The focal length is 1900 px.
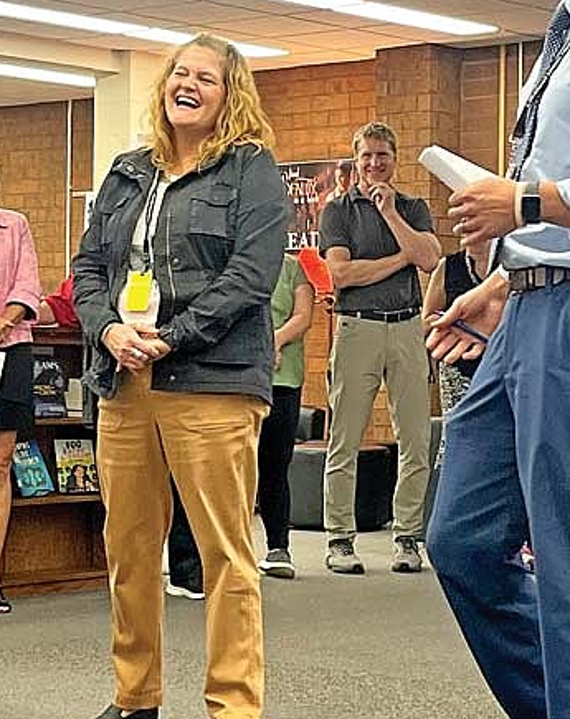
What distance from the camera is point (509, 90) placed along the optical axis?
12289 mm

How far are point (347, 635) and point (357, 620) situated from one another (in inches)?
13.9

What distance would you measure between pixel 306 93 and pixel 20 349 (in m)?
6.93

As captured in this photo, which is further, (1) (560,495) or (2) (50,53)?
(2) (50,53)

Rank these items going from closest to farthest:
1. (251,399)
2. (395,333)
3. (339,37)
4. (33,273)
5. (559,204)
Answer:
(559,204) → (251,399) → (33,273) → (395,333) → (339,37)

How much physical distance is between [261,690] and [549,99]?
173 cm

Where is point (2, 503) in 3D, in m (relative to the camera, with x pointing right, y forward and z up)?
(-1.00, 6.72, -0.51)

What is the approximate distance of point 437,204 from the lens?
12.3m

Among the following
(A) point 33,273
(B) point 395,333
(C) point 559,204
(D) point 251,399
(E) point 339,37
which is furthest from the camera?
(E) point 339,37

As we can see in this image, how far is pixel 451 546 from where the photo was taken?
3.07m

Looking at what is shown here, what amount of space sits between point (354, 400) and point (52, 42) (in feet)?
17.7

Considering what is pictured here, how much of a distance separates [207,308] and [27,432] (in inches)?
121

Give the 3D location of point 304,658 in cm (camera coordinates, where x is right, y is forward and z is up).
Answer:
(6, 559, -88)

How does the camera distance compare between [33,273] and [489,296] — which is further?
[33,273]

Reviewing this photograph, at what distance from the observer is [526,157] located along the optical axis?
301 centimetres

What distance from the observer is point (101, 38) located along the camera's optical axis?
12214 mm

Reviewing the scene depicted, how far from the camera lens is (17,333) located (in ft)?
21.7

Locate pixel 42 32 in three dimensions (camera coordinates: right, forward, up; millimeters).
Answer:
(-1539, 11982, 2072)

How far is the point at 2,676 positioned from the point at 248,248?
66.2 inches

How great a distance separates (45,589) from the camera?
279 inches

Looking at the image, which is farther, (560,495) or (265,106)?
(265,106)

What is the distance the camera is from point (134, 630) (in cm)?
425

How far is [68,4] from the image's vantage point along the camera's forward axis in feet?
35.9
